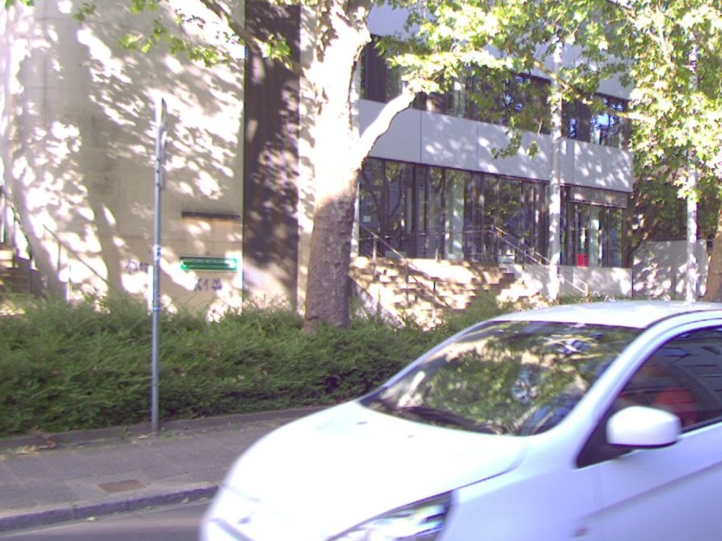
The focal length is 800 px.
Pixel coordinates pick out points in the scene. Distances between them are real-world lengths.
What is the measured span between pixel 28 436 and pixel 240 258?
10.1 meters

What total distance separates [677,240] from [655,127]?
27.8 m

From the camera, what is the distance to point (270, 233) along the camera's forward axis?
18.0 m

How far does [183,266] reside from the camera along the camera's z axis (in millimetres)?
16873

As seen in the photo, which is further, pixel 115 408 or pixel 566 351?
pixel 115 408

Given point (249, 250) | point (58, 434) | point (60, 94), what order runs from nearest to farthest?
point (58, 434) < point (60, 94) < point (249, 250)

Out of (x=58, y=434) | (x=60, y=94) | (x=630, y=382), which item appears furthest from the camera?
(x=60, y=94)

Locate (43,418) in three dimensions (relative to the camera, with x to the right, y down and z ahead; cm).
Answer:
(-296, 135, 789)

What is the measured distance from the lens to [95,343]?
28.9ft

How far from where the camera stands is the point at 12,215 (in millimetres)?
14749

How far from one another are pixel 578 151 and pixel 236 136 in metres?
17.1

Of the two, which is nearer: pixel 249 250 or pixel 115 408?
pixel 115 408

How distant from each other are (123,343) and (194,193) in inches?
328

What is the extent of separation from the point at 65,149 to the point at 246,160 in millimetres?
3582

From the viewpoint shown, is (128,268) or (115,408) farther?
(128,268)

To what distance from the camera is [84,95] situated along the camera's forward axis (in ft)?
52.4

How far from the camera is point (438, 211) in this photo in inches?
1119

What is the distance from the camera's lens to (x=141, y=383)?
8.34 m

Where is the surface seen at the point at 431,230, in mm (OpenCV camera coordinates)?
(2283, -1220, 25178)

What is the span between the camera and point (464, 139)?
27.3 m

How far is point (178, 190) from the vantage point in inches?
662

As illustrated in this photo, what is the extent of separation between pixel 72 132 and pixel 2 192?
1689 millimetres

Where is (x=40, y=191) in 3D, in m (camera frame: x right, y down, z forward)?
(-5.99, -1.42, 15.93)
